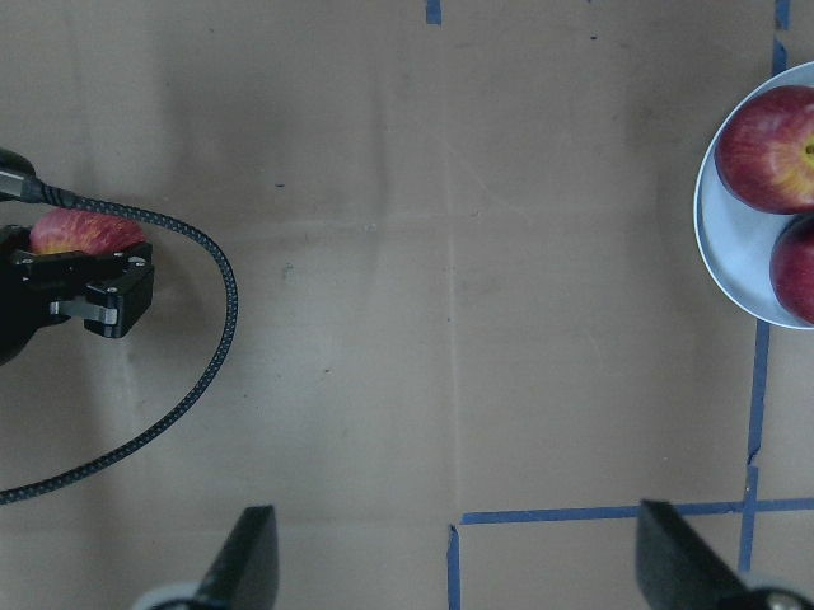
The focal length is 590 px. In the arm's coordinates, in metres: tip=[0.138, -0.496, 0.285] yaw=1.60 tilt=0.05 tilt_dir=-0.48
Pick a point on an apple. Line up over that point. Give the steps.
Apple: at (765, 151)
Where the gripper would land: (436, 331)
Offset right in the picture ~ 0.194 m
Offset up in the picture ~ 0.120 m
Picture right, in the arm's axes = (cos(yaw), sin(yaw)) = (cos(1.60), sin(1.60)) = (-0.029, 1.000)
Picture up, in the arm's axes = (-sin(yaw), cos(yaw)) = (-1.000, -0.029)
Move = offset right * picture right + offset up * picture up = 0.194 * (-0.029, 1.000) + 0.120 * (-1.000, -0.029) = (-0.126, 0.191) m
New position = tip + move = (0.138, -0.496) + (-0.126, 0.191) = (0.012, -0.305) m
Length of the move = sqrt((-0.126)**2 + 0.191**2) = 0.229 m
Lined up before the move (within 0.02 m)? 0.229 >= 0.02, so no
